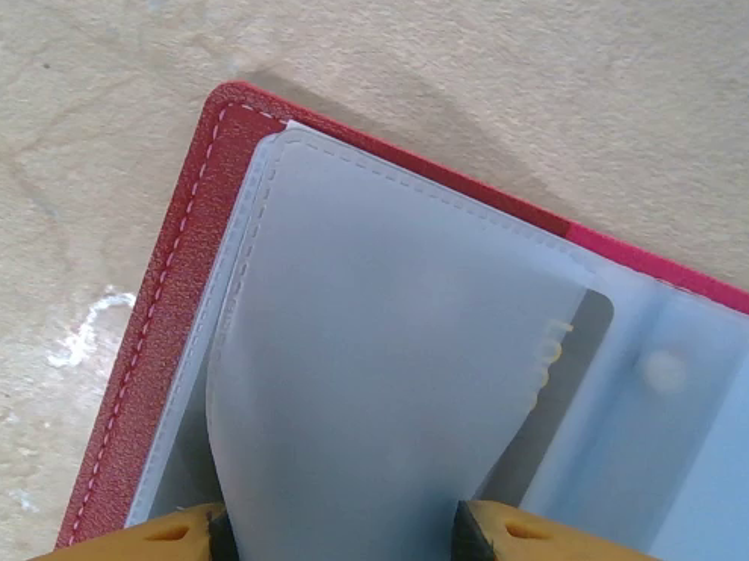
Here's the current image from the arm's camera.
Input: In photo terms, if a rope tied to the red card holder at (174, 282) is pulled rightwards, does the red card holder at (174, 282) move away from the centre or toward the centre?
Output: toward the centre
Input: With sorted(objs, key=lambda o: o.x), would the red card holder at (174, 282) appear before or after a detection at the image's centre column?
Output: before
